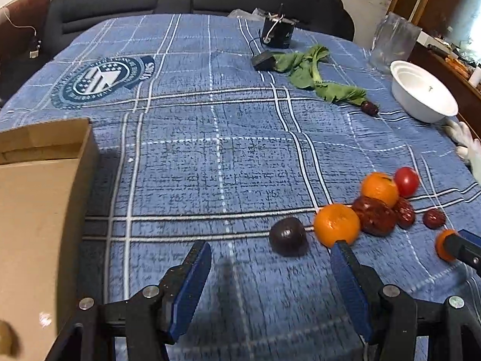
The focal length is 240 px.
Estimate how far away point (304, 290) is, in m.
0.140
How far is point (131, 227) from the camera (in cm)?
13.7
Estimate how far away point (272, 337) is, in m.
0.117
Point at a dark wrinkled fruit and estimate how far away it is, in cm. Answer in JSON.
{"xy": [378, 219], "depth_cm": 16.6}
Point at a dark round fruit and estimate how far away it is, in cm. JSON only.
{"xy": [286, 236], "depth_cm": 14.1}
